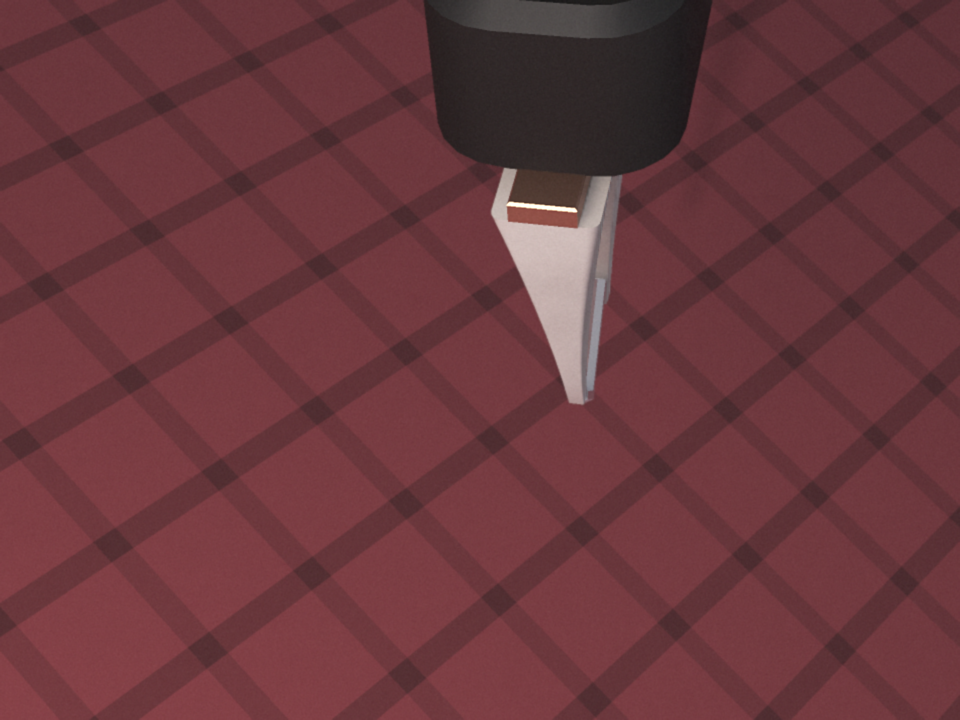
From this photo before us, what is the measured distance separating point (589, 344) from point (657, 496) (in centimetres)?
14.3

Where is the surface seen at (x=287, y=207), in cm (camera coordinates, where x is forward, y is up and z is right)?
(64.1, 5.5, -6.9)

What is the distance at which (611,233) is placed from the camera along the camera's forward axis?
482mm

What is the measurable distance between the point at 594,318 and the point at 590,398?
2.2 centimetres

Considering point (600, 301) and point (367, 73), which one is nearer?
point (600, 301)

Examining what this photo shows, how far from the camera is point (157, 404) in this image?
0.574 m

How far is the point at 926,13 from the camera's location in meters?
0.845

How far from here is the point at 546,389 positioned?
2.074ft

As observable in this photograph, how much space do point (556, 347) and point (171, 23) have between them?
29.3cm

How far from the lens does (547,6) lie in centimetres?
36.0

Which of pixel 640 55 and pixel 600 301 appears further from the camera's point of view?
pixel 600 301

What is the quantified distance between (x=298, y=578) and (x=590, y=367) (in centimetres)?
12.6

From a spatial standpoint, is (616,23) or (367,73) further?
(367,73)

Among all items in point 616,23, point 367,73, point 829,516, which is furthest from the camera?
point 367,73

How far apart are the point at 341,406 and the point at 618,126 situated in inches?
9.58

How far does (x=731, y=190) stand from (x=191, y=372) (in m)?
0.253

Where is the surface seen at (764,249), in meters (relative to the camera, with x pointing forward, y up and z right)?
(0.712, 0.044, 0.114)

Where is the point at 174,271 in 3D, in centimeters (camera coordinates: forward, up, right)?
(60.8, 3.0, -10.4)

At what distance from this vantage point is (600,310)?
0.492 metres

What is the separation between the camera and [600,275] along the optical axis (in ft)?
1.623

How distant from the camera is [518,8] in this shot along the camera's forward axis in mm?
361

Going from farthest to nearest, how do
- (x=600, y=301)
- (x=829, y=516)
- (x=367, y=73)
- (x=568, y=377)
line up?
1. (x=367, y=73)
2. (x=829, y=516)
3. (x=600, y=301)
4. (x=568, y=377)

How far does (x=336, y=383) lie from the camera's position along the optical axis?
60.3 centimetres
